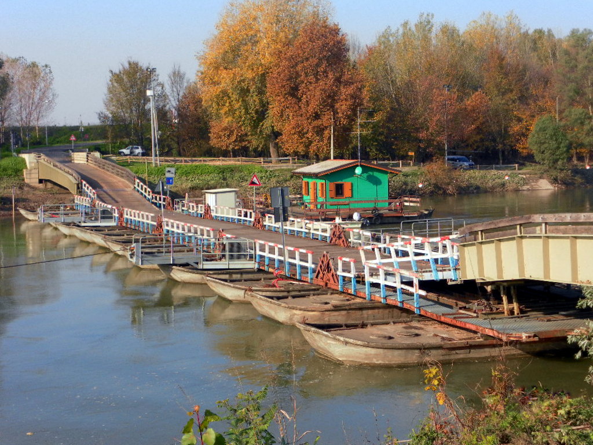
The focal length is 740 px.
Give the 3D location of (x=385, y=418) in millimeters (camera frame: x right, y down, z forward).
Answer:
(1701, 3717, 14141)

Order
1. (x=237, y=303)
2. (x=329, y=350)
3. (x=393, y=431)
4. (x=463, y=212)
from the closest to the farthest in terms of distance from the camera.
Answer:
(x=393, y=431), (x=329, y=350), (x=237, y=303), (x=463, y=212)

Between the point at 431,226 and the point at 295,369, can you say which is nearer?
the point at 295,369

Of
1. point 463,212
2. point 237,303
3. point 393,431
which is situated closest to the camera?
point 393,431

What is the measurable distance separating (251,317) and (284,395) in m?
7.37

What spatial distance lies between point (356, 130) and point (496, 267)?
55410mm

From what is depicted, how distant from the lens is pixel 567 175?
3076 inches

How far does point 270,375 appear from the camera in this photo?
55.2 ft

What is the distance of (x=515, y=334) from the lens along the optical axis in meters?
16.1

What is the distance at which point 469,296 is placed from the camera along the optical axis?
20.5 m

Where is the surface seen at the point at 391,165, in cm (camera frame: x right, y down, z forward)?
(1022, -612, 7981)

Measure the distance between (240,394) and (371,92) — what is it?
234 feet

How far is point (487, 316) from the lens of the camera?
58.5 feet

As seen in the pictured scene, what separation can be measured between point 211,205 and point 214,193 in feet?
2.36

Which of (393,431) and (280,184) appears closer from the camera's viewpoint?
(393,431)

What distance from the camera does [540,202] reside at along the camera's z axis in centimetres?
6188

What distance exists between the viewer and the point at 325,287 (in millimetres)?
22328

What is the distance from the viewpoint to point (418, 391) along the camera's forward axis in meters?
15.5

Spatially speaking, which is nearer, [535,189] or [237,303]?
[237,303]

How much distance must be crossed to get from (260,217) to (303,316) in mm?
15446

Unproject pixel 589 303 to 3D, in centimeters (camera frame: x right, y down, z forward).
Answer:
(396, 110, 1004)

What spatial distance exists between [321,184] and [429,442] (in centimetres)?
3978

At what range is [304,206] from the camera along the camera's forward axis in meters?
48.8
